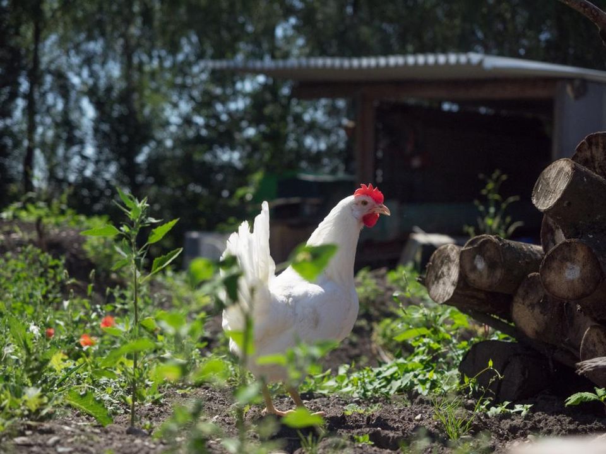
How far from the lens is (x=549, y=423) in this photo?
3.41 metres

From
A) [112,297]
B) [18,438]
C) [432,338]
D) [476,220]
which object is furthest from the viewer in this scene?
[476,220]

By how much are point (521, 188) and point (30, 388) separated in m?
10.8

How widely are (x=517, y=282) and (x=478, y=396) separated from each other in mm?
665

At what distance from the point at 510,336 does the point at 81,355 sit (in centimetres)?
255

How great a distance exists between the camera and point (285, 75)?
9984mm

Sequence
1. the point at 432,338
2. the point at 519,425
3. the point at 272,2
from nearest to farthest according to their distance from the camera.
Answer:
the point at 519,425 → the point at 432,338 → the point at 272,2

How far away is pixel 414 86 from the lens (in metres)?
9.80

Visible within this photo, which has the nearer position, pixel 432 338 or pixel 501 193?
pixel 432 338

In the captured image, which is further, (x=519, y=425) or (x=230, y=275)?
(x=519, y=425)

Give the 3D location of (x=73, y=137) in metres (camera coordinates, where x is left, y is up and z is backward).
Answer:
(4.98, 1.95, -15.30)

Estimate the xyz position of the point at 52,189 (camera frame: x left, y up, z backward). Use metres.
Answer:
(5.27, 0.79, -14.84)

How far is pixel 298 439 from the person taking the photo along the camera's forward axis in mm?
3201

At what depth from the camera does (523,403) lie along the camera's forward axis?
377cm

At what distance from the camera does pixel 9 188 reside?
13781mm

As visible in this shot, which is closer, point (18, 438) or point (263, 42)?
point (18, 438)

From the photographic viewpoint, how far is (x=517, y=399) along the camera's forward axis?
3.78 metres

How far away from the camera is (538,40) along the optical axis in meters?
13.8

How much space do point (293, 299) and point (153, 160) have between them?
1268cm

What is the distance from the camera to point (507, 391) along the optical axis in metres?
3.81

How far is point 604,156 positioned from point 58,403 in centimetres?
286

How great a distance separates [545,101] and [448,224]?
2.37m

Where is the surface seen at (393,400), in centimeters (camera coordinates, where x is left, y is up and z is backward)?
(-51, -98, -397)
